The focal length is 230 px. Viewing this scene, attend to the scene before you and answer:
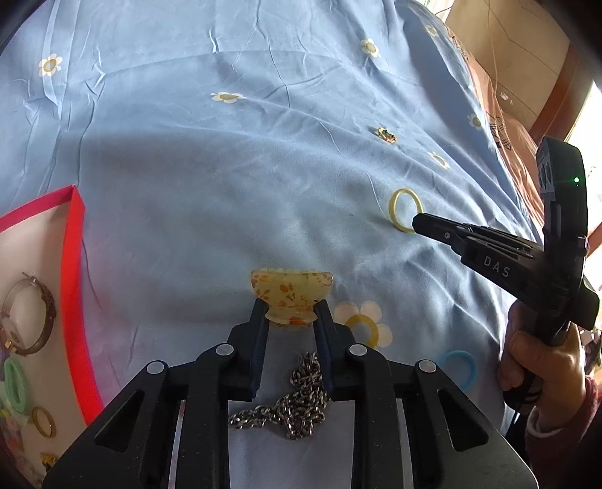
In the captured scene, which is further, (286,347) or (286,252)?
(286,252)

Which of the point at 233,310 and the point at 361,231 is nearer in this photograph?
the point at 233,310

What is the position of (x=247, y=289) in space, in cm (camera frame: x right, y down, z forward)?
(-2.6, 2.6, 14.0)

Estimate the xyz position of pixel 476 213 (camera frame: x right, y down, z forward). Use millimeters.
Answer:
(253, -46, 238)

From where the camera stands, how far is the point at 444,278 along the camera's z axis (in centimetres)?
17.2

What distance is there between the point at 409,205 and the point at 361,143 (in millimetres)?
91

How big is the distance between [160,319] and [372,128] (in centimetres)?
34.3

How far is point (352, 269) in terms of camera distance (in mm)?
164

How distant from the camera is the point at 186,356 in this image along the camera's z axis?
109mm

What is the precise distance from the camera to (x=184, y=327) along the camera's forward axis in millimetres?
119

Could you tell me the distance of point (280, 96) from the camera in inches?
10.84

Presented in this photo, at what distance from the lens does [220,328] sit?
0.404ft

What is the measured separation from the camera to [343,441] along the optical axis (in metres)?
0.093

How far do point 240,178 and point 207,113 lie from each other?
11.7 cm

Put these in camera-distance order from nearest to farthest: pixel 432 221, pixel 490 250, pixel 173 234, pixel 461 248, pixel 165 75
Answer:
1. pixel 490 250
2. pixel 461 248
3. pixel 173 234
4. pixel 432 221
5. pixel 165 75

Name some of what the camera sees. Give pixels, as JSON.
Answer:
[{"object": "silver chain", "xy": [291, 400]}, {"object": "blue hair tie", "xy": [461, 368]}, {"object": "red-rimmed box", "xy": [75, 271]}, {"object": "pink cushion", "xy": [503, 123]}]

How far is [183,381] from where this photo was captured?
65 mm

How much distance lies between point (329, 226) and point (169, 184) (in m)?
0.138
